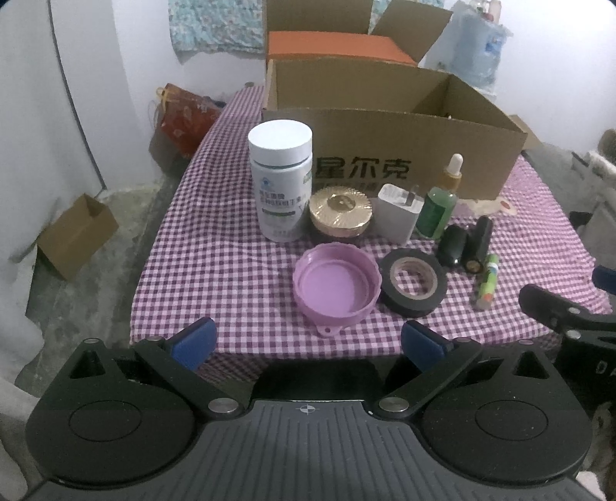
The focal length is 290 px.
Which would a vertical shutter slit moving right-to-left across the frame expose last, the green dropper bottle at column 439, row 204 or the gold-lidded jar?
The gold-lidded jar
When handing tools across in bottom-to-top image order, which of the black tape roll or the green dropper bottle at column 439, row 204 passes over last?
The green dropper bottle
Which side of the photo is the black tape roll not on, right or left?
Left
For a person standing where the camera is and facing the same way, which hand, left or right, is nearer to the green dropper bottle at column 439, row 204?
Right
